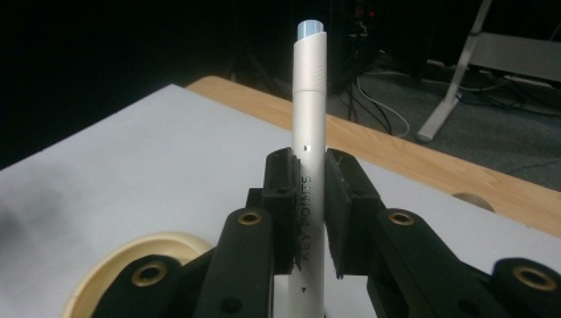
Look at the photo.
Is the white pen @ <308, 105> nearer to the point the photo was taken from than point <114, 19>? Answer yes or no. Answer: Yes
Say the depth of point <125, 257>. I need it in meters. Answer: Roughly 0.195 meters from the viewpoint.
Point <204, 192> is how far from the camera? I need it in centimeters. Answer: Around 36.0 centimeters.
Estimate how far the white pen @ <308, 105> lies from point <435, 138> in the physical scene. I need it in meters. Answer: About 1.501 meters, straight-line.
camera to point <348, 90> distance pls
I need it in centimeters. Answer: 177.8 centimeters from the camera.
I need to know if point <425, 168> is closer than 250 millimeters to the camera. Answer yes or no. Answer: No
